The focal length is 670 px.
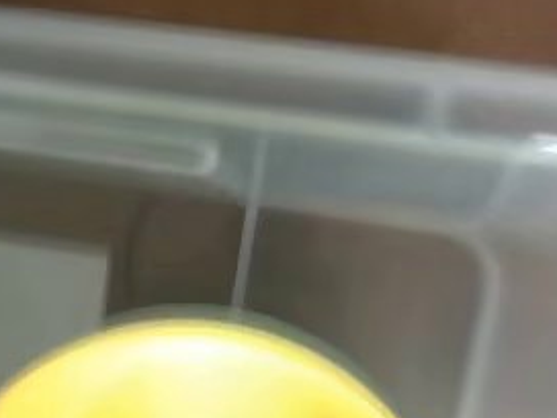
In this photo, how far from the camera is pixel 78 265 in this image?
0.202 meters

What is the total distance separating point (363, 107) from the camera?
20.5cm

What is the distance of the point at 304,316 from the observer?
0.206 m

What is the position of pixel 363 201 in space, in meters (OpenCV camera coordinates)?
(0.024, -0.002, 0.206)

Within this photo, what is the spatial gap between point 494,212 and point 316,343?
0.065m

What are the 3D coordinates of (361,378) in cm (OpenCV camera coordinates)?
(2.4, 5.2, 20.8)

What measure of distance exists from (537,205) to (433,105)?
42 millimetres

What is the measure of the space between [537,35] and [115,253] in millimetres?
139

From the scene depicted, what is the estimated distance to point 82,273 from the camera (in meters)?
0.202

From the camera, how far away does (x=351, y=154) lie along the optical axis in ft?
0.674

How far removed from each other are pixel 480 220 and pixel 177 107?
0.096 meters

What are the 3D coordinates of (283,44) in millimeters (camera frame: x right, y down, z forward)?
(1, -49, 204)

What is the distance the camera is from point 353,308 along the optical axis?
8.14 inches

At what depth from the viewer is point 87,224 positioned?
0.662 ft

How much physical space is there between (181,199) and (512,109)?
10.0 cm

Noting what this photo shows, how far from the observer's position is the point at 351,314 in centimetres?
20.7

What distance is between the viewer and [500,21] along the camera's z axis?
8.13 inches

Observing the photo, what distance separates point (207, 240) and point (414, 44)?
3.29 inches
